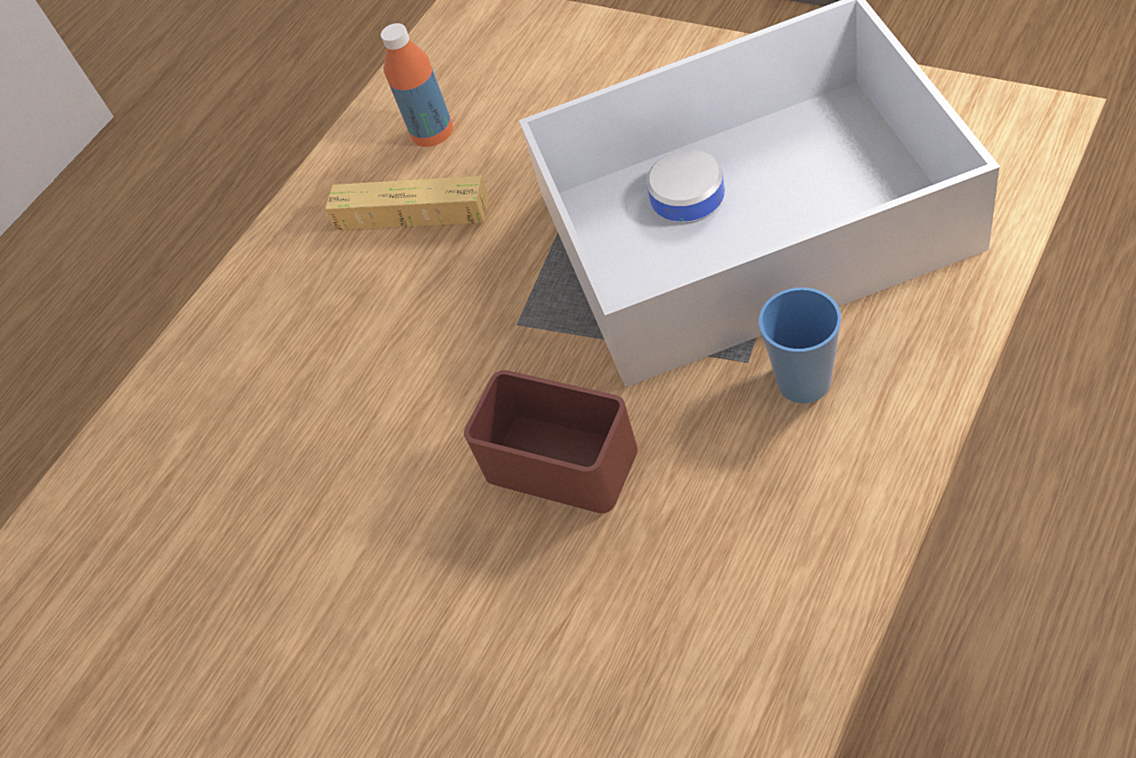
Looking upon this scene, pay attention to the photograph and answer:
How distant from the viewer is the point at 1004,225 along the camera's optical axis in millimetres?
1237

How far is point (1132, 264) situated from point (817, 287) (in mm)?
1078

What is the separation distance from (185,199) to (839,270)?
1802mm

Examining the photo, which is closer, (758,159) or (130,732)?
(130,732)

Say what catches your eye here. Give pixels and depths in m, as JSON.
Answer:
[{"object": "can", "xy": [685, 185], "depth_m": 1.308}, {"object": "bottle", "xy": [415, 88], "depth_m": 1.411}]

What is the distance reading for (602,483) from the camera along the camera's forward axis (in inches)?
43.13

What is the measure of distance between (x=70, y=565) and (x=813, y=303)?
2.606 feet

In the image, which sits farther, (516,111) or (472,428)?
(516,111)

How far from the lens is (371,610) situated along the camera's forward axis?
112.5 centimetres

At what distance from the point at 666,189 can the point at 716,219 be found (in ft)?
0.212

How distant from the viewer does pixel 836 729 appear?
976mm

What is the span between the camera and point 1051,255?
6.703 feet

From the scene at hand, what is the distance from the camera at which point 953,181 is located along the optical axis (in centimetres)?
112.9

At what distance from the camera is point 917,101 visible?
124.4cm

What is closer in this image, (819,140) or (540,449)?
(540,449)

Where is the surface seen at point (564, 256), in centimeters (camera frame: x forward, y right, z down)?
(133.5, -0.4, -13.8)

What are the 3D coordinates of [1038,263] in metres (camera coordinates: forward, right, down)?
(1.208, 0.477, -0.117)

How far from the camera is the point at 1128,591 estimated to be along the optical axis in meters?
1.685
